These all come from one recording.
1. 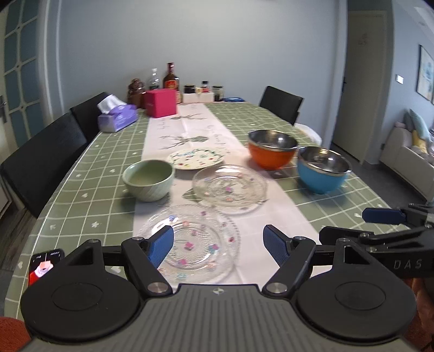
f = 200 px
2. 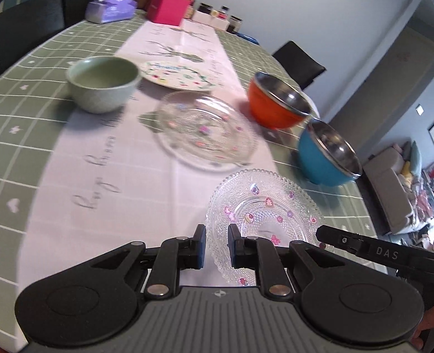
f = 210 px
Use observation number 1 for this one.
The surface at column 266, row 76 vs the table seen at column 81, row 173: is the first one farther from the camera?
yep

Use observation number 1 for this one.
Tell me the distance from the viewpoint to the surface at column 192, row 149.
22.0 inches

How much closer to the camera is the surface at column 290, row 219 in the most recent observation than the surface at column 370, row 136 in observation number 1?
70.4 inches

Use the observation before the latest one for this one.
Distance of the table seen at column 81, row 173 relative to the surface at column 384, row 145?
120.2 inches

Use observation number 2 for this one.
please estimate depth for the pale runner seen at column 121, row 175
7.8 inches

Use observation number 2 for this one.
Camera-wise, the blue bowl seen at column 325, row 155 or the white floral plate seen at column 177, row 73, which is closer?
the blue bowl

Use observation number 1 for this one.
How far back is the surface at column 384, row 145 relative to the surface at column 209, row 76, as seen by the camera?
32.2 inches

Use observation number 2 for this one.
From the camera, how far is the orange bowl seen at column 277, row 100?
12.3 inches

